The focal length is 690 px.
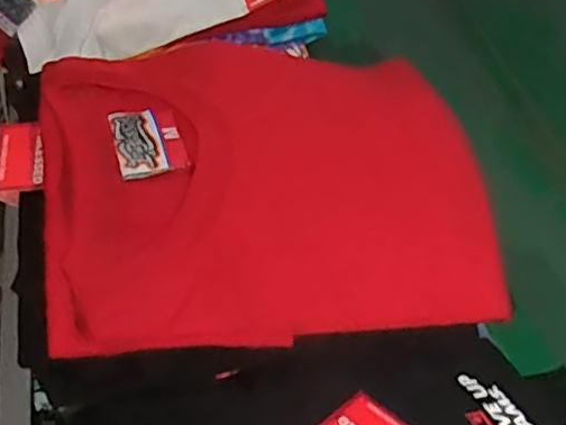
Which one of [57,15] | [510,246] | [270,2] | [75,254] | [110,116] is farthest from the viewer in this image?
[510,246]

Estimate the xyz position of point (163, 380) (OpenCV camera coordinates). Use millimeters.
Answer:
(-70, 97, 403)

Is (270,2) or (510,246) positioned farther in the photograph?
(510,246)

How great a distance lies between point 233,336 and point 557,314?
47.0 centimetres

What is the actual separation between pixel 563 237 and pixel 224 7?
1.424ft

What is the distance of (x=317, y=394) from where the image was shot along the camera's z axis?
0.44m

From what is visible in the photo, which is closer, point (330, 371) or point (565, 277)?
point (330, 371)

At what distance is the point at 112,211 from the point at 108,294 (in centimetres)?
4.4

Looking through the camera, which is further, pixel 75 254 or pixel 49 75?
pixel 49 75

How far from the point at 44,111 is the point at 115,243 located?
4.16 inches

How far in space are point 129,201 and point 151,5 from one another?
27.7 centimetres

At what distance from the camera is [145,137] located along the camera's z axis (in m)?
0.39

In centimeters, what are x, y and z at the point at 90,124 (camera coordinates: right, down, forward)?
(-11.2, -5.1, 39.1)

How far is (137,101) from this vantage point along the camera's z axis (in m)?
0.41

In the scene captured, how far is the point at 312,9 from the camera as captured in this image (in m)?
0.63

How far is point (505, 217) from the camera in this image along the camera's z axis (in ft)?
2.48

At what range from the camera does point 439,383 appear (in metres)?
0.45

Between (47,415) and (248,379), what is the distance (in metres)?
0.12

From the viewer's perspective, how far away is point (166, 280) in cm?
36.4

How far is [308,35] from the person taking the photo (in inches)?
25.12

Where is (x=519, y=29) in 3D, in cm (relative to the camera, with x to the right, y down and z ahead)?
(33.4, -26.2, 102.9)

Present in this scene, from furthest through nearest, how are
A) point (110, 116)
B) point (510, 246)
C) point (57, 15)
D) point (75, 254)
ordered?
point (510, 246)
point (57, 15)
point (110, 116)
point (75, 254)

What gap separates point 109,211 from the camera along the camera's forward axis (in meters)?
0.37
